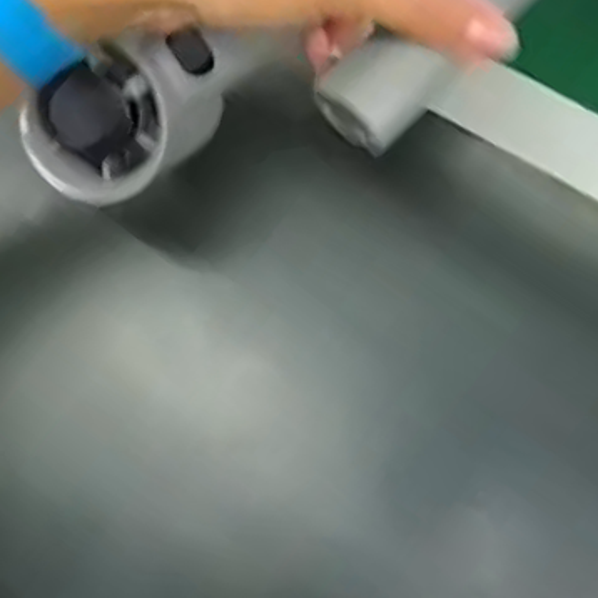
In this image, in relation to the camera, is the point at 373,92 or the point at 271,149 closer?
the point at 373,92

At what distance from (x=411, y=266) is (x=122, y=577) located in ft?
0.642

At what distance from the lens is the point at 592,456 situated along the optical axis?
0.441m

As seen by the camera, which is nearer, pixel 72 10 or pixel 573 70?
pixel 72 10

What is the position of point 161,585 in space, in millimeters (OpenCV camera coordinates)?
(-60, 125, 430)

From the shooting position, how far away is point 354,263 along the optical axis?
474 millimetres

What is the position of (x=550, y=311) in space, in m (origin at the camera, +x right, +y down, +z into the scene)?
(0.119, 0.006, 0.456)

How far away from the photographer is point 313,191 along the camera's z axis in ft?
1.532

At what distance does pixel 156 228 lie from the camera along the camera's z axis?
0.456 m

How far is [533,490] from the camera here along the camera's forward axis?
1.477 ft

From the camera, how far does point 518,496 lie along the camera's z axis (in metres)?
0.453

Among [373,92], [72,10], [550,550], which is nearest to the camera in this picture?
[72,10]

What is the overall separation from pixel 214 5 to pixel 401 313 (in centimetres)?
24.0

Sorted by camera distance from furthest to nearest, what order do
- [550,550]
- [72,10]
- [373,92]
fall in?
[550,550] > [373,92] > [72,10]

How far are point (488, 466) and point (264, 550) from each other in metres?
0.112

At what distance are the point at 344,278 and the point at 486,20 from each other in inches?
8.40

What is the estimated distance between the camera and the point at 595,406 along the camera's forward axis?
44.4cm

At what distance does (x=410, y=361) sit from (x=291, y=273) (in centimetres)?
7.2

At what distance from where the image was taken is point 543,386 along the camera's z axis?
456 mm

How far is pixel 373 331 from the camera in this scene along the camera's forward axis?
1.561ft

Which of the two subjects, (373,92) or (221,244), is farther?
(221,244)

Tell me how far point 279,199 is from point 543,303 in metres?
0.135

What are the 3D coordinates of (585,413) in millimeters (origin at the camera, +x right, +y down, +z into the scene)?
(132, 52, 446)
